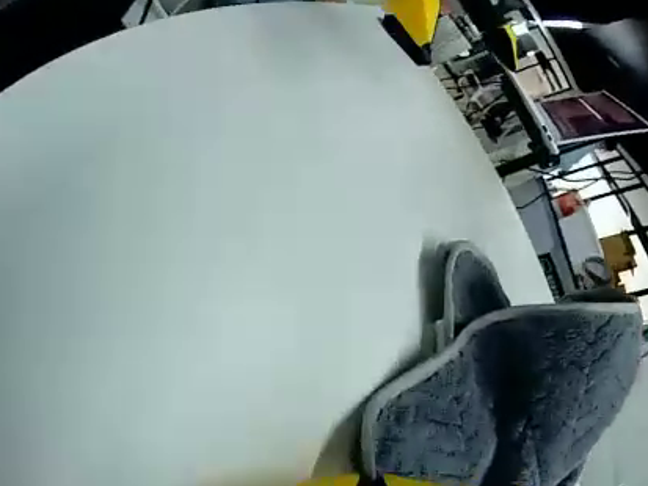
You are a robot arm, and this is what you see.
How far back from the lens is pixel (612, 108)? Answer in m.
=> 0.538 metres
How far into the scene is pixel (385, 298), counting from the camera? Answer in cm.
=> 17.7 centimetres
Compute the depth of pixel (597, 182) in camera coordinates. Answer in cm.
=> 413.4 centimetres
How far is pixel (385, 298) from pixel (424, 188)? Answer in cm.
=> 13.0 centimetres
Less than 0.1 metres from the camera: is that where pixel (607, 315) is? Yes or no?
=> No
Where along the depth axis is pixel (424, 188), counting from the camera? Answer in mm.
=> 268 millimetres
